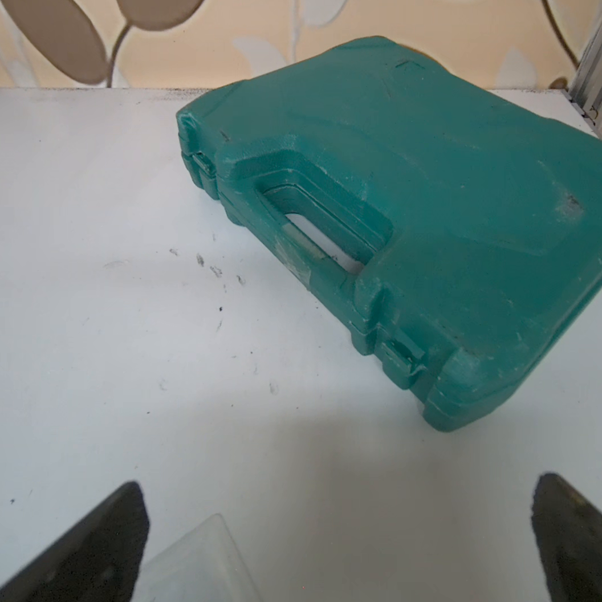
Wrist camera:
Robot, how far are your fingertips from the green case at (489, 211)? About 147 mm.
